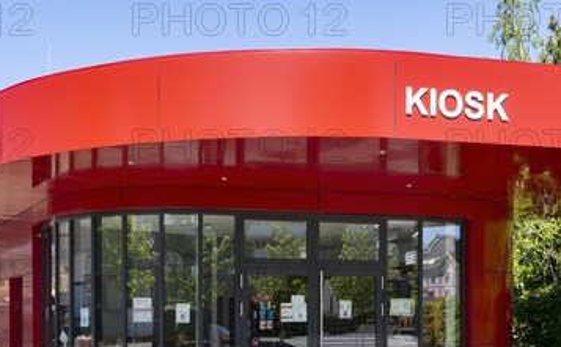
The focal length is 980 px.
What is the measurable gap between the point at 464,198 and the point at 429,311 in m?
1.68

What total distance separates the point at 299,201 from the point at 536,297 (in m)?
6.86

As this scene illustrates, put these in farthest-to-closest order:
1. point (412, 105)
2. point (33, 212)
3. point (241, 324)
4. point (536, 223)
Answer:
point (536, 223), point (33, 212), point (241, 324), point (412, 105)

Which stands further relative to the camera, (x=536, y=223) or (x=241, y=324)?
(x=536, y=223)

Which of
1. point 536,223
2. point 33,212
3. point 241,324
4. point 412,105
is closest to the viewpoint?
point 412,105

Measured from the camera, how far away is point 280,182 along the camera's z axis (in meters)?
12.6

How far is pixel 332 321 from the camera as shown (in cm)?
1296

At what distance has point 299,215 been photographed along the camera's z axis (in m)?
13.0

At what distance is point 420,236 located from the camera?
1364cm

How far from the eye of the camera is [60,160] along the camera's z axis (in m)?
10.6

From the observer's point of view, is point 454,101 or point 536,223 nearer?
point 454,101

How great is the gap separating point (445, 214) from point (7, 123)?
20.4 ft

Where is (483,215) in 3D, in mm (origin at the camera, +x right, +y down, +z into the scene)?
(2923, 612, 14153)

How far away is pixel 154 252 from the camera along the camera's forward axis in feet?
41.5

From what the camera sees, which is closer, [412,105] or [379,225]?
[412,105]

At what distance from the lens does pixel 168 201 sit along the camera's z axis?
41.2 ft

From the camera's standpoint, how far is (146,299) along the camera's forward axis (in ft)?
41.3

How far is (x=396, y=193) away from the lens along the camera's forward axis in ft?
44.0

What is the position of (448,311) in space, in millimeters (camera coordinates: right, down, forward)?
(2371, 1950, 13855)

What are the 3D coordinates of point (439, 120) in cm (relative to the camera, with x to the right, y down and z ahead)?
(152, -51, 939)

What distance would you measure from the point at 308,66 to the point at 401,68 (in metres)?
0.88

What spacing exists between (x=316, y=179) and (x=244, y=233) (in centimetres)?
120

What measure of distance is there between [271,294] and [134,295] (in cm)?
176
